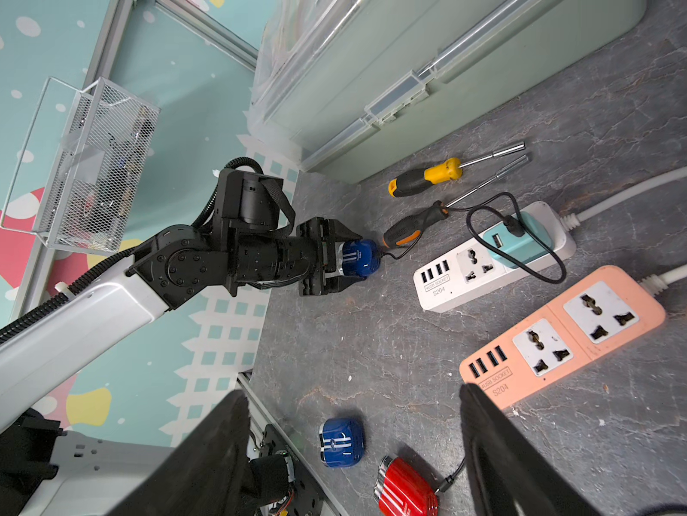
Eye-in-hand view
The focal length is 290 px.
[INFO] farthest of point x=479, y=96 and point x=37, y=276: point x=37, y=276
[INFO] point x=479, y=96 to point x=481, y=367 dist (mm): 277
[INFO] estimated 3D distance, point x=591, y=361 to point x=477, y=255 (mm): 123
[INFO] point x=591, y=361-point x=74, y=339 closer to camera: point x=591, y=361
